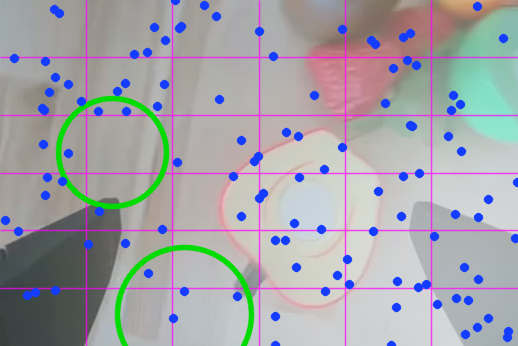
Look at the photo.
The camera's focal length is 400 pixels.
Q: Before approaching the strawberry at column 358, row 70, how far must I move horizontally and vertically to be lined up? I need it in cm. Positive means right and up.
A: [+3.5, +3.6]
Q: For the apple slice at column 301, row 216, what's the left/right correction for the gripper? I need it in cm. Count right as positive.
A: +1.5
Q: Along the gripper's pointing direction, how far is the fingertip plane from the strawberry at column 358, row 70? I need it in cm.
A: 4.4
